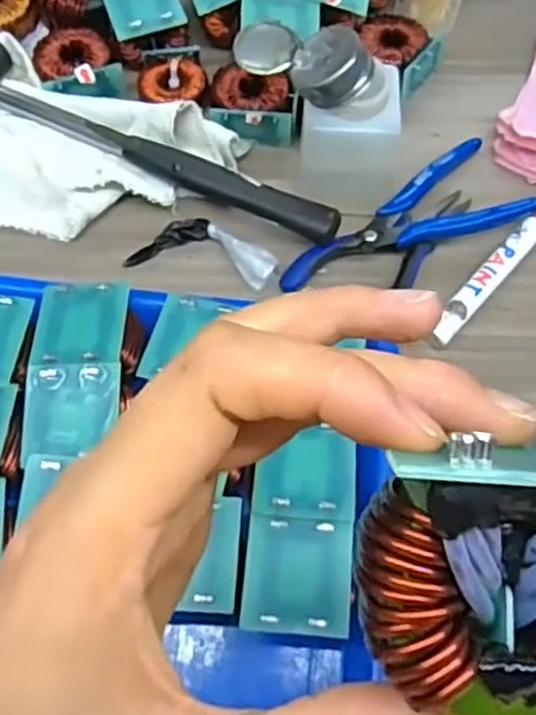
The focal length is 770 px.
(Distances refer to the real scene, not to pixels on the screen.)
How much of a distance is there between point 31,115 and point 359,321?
1.241ft

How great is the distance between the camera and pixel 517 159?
0.469 metres

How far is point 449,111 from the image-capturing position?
1.625 feet

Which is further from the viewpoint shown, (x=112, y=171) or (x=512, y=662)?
(x=112, y=171)

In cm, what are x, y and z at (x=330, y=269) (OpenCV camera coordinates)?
(3.7, -5.2, 44.8)

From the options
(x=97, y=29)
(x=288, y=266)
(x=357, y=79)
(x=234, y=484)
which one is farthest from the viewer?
(x=97, y=29)

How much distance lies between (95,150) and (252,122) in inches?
3.81

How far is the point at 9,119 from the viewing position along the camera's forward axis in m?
0.466

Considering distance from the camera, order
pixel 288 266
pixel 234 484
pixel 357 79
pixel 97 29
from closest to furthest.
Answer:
pixel 234 484 → pixel 357 79 → pixel 288 266 → pixel 97 29

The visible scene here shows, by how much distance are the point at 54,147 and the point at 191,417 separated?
1.240 feet

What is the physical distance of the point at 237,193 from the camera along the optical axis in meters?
0.438

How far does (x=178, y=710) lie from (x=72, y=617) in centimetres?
2.6

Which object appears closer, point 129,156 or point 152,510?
point 152,510

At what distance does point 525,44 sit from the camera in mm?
517

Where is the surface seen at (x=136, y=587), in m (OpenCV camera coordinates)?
(-0.021, 0.036, 0.131)

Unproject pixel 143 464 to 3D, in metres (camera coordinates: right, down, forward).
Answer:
(-0.020, 0.017, 0.129)

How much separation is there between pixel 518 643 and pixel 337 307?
68mm

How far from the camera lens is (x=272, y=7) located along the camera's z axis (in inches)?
18.04

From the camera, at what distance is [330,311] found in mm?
158

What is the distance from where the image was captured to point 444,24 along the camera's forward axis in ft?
1.690

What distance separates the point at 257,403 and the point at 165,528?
0.026 meters

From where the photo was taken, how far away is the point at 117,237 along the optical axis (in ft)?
1.497

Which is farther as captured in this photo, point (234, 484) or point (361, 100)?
point (361, 100)
